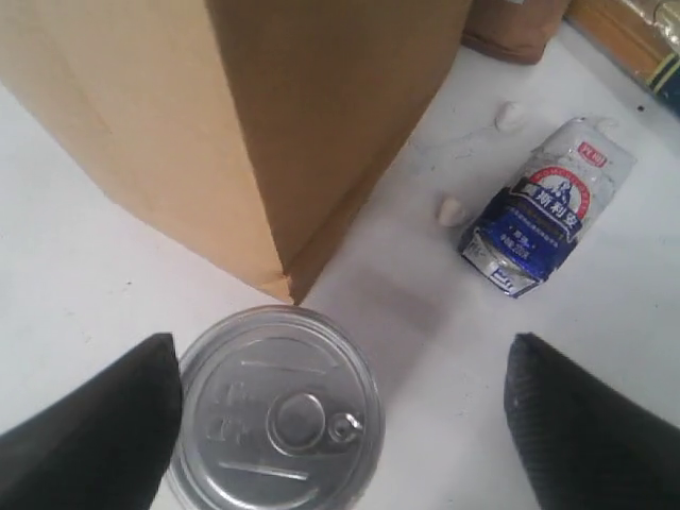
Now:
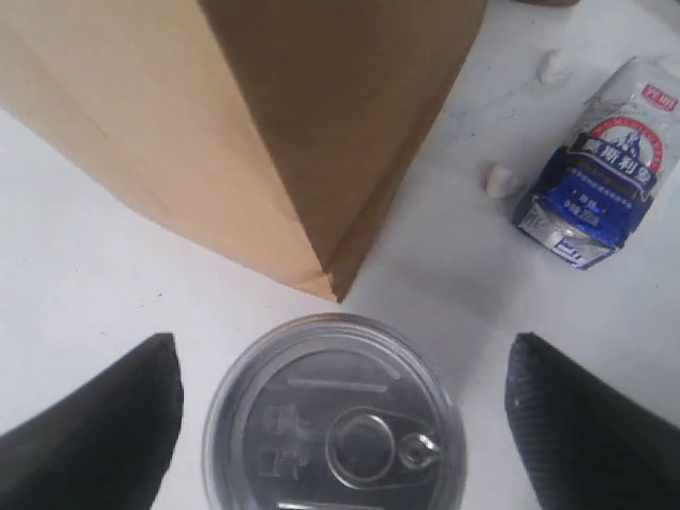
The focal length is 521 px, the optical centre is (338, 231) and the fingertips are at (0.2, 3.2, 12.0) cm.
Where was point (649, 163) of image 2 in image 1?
[577, 209]
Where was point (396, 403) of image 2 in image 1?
[331, 386]
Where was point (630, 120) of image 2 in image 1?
[565, 171]
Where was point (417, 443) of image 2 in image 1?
[344, 421]
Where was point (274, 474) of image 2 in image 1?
[220, 438]
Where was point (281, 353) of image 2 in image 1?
[235, 337]
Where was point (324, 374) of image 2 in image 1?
[272, 358]
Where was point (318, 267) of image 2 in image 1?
[279, 268]
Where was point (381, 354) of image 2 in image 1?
[324, 344]
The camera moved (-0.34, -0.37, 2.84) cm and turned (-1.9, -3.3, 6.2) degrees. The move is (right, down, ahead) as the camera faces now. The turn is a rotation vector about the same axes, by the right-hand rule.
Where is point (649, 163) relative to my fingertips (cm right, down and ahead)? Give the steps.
Match in image 1: (577, 209)
Lens distortion: small
With the camera's turn undone = (577, 209) rotated by (1.9, 3.3, -6.2) degrees = (610, 163)
Parallax in x = 610 - 649 = -39 px
Pixels from centre = 610 - 338 = 272 px
Depth = (focal length · move right - pixels from centre · move ahead) / parallax = (521 · (-0.34) - 272 · 2.84) / (-39) = (-177.14 - 772.48) / (-39) = -949.62 / (-39) = 24.3 cm
Right of the camera ≈ 14.3 cm
Down from the camera ≈ -3.1 cm
Offset = (right, down, depth) - fingertips = (14.3, -3.1, 24.3) - (0.2, 3.2, 12.0) = (14.1, -6.3, 12.3) cm
Would the fingertips close on that exact spot? no
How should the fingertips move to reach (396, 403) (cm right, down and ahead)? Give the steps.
Match in image 1: (331, 386)
Lens distortion: small
With the camera's turn undone = (331, 386) rotated by (1.9, 3.3, -6.2) degrees = (377, 366)
Parallax in y = 366 - 403 = -37 px
Pixels from centre = 366 - 231 = 135 px
Depth = (focal length · move down - pixels from centre · move ahead) / parallax = (521 · (-0.37) - 135 · 2.84) / (-37) = (-192.77 - 383.4) / (-37) = -576.17 / (-37) = 15.6 cm
Right of the camera = (x - centre x) · depth / focal length = (396 - 338) · 15.6 / 521 = 1.7 cm
Down from the camera = (y - centre y) · depth / focal length = (403 - 231) · 15.6 / 521 = 5.2 cm
Offset = (right, down, depth) - fingertips = (1.7, 5.2, 15.6) - (0.2, 3.2, 12.0) = (1.5, 2.0, 3.6) cm
Would the fingertips close on that exact spot? no
